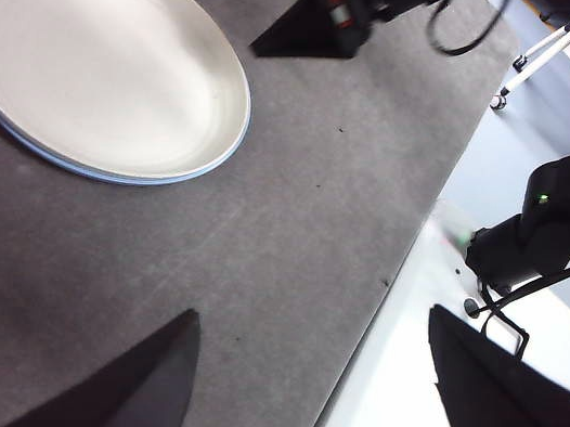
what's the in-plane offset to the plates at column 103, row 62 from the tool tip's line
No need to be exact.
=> left 162 mm, up 40 mm
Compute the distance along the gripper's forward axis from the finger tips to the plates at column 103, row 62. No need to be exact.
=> 284 mm
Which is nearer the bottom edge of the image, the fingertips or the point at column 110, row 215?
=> the fingertips
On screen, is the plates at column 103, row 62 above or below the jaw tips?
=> above
